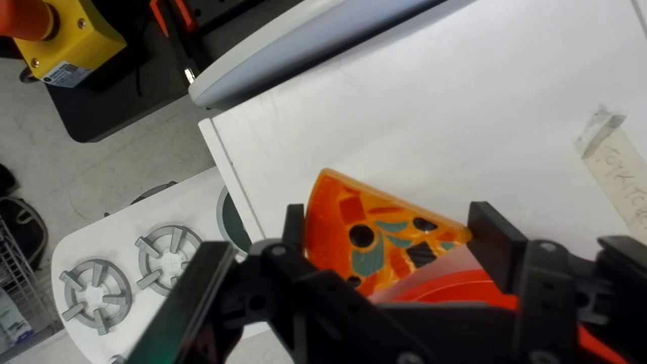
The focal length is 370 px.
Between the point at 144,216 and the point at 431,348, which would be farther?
the point at 144,216

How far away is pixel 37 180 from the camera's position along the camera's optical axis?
1.22 meters

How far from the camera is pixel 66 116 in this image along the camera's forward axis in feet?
1.21

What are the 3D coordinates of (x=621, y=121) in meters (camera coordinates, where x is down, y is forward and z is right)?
(-0.033, 0.202, 0.162)

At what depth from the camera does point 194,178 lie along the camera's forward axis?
651 millimetres

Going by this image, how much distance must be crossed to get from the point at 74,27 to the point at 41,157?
1166 mm

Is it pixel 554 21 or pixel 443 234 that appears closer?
pixel 443 234

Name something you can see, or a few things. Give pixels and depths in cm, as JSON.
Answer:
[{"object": "slice", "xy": [333, 223], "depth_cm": 16.7}]

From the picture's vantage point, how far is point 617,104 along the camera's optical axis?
0.20m

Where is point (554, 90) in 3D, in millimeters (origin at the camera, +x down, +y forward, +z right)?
(-51, 205, 128)

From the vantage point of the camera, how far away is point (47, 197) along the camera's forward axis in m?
1.22

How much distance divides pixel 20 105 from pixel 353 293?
151.8cm

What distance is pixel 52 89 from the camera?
14.45 inches

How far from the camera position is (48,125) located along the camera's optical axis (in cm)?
120.1

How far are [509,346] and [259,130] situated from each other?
0.18 m

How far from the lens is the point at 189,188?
0.65 metres

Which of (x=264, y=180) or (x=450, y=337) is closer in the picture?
(x=450, y=337)

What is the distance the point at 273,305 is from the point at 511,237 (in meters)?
0.09
